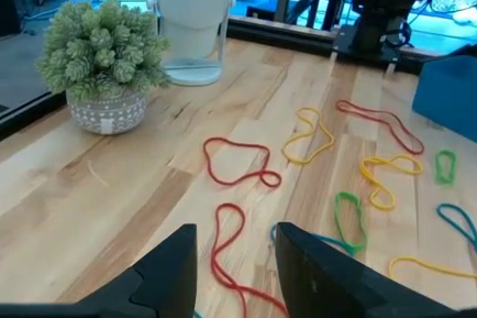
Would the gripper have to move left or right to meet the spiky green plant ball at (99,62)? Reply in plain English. To bring the tool in line with the spiky green plant ball at (99,62), nudge it left.
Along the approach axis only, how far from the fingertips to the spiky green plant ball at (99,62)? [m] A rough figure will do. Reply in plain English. To be level with the spiky green plant ball at (99,62), the gripper must still advance 0.28 meters.
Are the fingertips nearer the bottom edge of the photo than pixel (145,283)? No.
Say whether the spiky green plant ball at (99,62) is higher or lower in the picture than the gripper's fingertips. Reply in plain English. In the picture, the spiky green plant ball at (99,62) appears higher than the gripper's fingertips.
